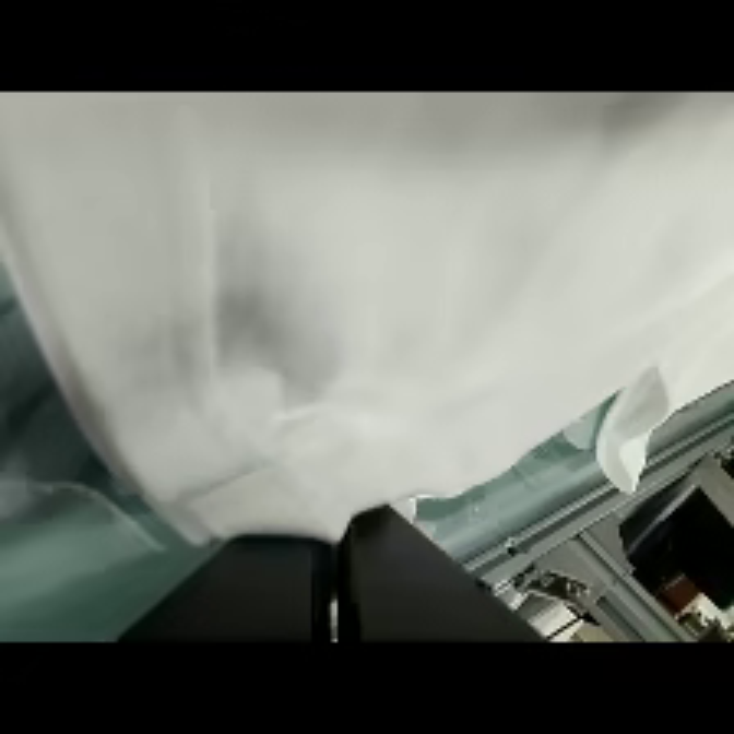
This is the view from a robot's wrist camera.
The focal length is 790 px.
**Say the depth of the spot at pixel column 578, row 561. [cm] Digits only.**
42.0

